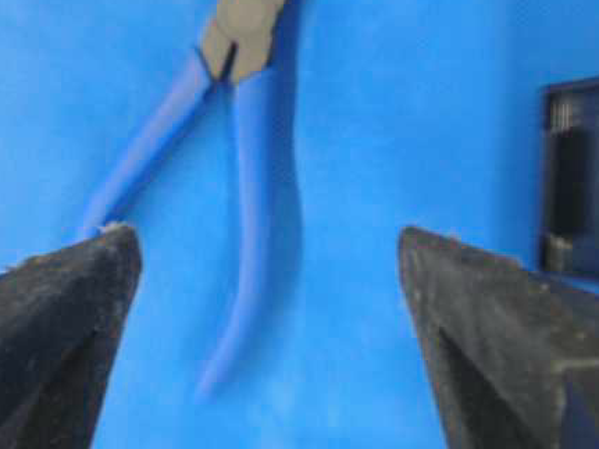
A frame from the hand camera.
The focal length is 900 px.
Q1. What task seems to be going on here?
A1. Reaching to grasp a hand tool

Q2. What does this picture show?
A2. A blurry close-up shows a hand tool with blue handles lying on a blue surface, with two dark gripper fingers in front and a dark object at the right edge.

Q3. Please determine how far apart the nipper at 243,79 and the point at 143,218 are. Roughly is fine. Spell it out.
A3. Five centimetres.

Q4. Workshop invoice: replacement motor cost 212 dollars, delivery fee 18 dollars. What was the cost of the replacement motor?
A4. The replacement motor cost 212 dollars.

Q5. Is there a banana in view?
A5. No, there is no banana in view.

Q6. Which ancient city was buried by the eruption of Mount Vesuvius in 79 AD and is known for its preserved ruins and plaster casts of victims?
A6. Pompeii

